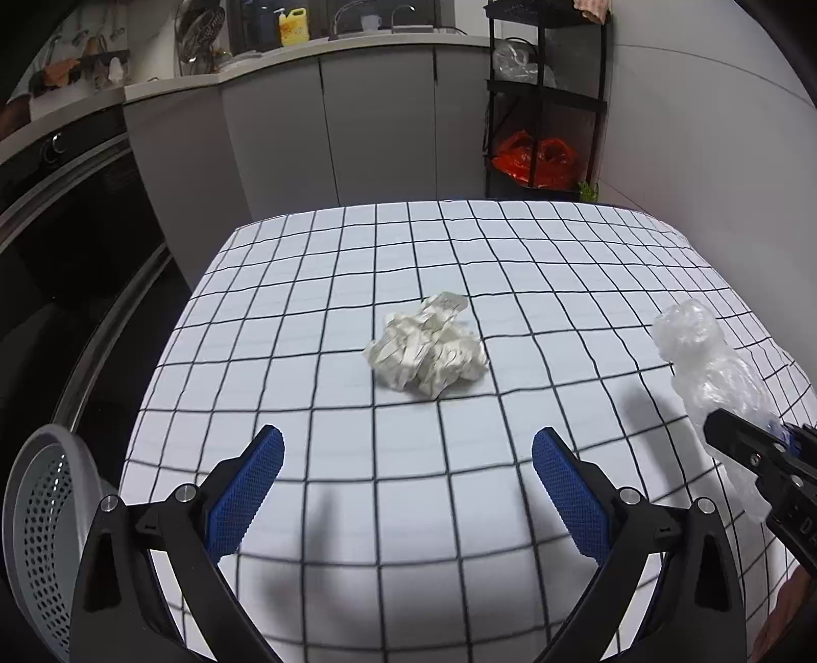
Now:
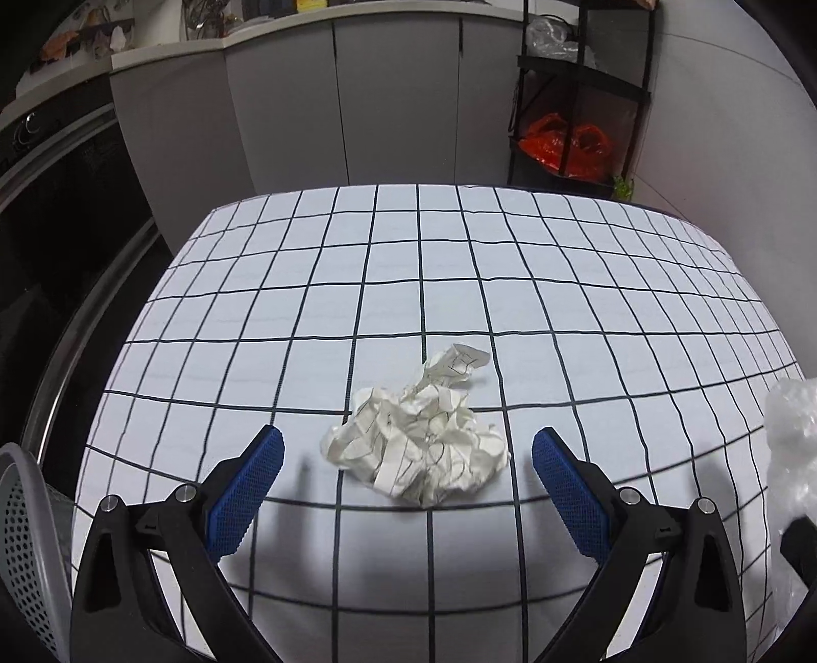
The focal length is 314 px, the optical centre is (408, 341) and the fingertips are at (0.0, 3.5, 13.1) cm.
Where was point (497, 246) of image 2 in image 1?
[471, 243]
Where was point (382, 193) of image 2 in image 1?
[380, 209]
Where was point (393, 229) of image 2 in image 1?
[393, 237]
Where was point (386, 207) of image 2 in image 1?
[385, 220]
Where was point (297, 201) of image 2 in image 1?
[313, 218]
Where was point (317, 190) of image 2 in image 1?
[328, 210]
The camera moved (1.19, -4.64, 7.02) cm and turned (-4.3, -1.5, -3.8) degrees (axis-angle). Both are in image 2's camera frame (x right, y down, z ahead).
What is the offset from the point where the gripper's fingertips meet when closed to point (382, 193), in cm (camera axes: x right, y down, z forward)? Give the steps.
Match in image 1: (380, 209)
Lens distortion: too large to triangulate
Depth ~ 27.7 cm
Right of the camera ~ -2.5 cm
Down from the camera ~ -14.3 cm
Offset = (right, down, depth) - fingertips = (-2.5, -14.3, 27.7) - (0.0, 3.5, 13.1) = (-2.5, -17.8, 14.6) cm
If I closed now, would that point be between the fingertips? no
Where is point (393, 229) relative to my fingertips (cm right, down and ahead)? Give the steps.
Match in image 1: (393, 237)
Lens distortion: too large to triangulate
Depth ~ 24.3 cm
Right of the camera ~ -1.2 cm
Down from the camera ~ -9.1 cm
Offset = (right, down, depth) - fingertips = (-1.2, -9.1, 24.3) - (0.0, 3.5, 13.1) = (-1.2, -12.6, 11.2) cm
If I closed now, would that point be between the fingertips? no
